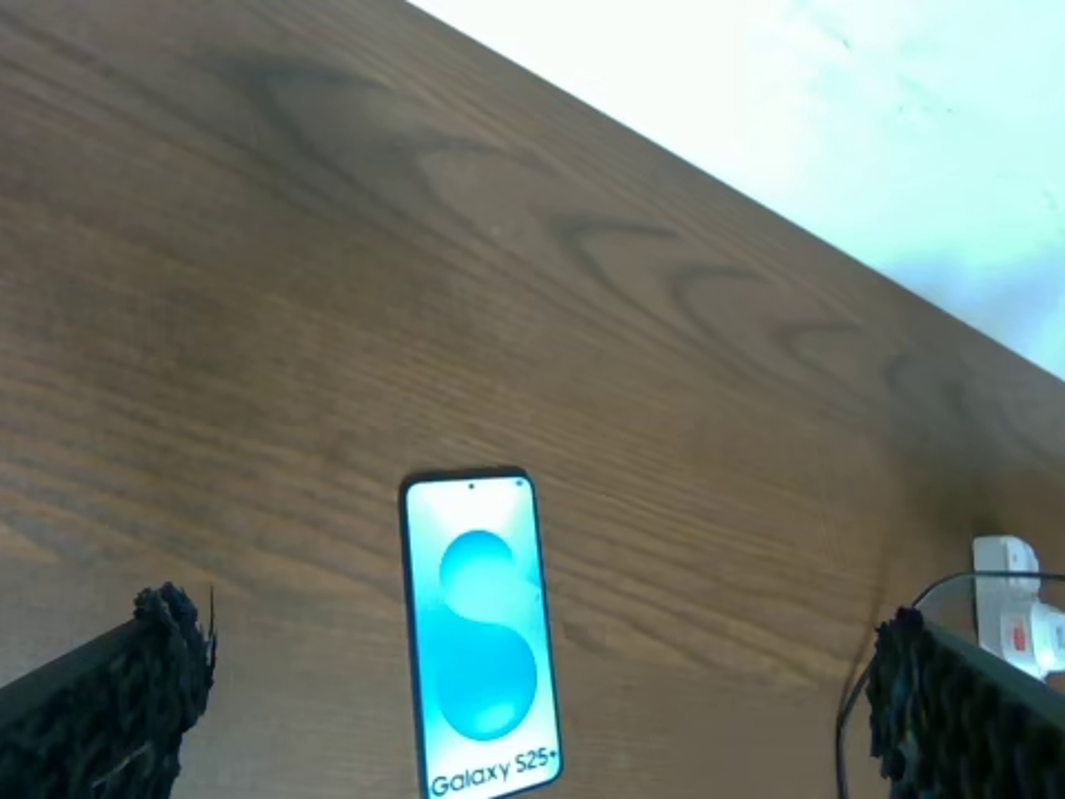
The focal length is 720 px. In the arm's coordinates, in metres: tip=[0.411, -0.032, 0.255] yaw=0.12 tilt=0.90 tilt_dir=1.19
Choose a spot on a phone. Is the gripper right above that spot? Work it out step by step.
Phone: pixel (478, 609)
Where the gripper would land: (213, 629)
Error right in the picture: about 0.121 m
Error up in the picture: about 0.013 m
Picture right, in the arm's axes = (cos(yaw), sin(yaw)) = (cos(0.12), sin(0.12)) = (0.993, 0.120)
Picture up, in the arm's axes = (-sin(yaw), cos(yaw)) = (-0.120, 0.993)
Move = error right * picture right + error up * picture up = 0.121 * (0.993, 0.120) + 0.013 * (-0.120, 0.993) = (0.119, 0.027) m
Goal = tip + move = (0.411, -0.032) + (0.119, 0.027) = (0.530, -0.005) m
Length of the move = sqrt(0.119^2 + 0.027^2) = 0.122 m
Lined up (within 0.02 m)? 0.122 >= 0.02, so no
